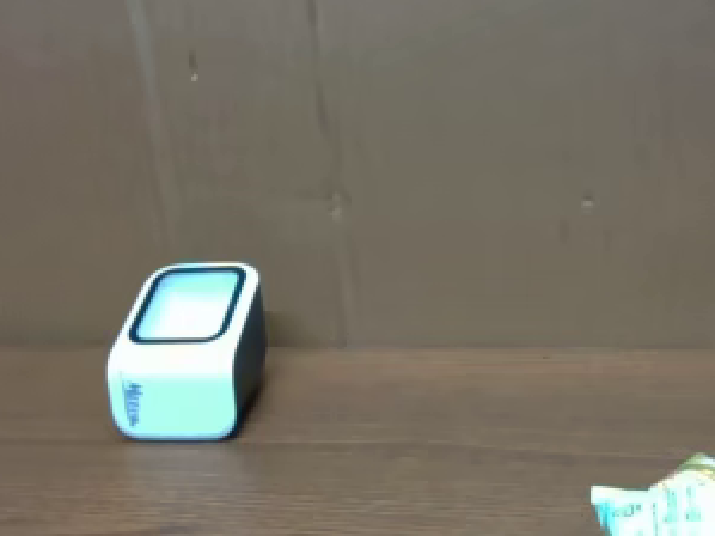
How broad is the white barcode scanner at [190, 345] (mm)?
That'd be about 108 millimetres.
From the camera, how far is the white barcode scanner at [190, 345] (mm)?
529 millimetres from the camera.
